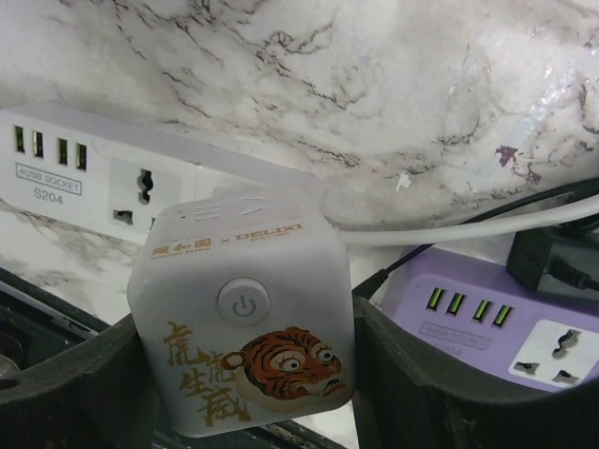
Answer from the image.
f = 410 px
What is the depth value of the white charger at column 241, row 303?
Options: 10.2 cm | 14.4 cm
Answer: 10.2 cm
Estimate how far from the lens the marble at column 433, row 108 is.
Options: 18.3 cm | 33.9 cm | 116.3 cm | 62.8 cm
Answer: 18.3 cm
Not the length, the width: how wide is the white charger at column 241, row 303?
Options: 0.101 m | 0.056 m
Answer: 0.056 m
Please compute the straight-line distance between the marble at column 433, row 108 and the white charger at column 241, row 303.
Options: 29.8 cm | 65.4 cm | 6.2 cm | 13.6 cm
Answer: 13.6 cm
